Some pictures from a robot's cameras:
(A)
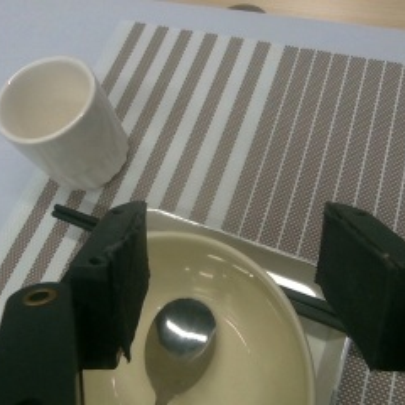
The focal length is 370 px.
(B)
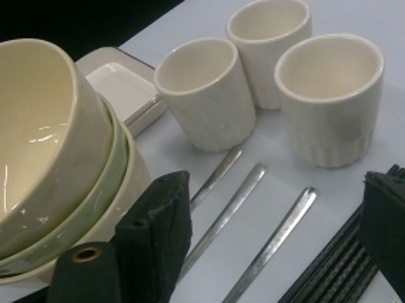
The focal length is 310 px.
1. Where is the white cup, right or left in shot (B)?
Right.
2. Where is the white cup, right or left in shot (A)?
Left.
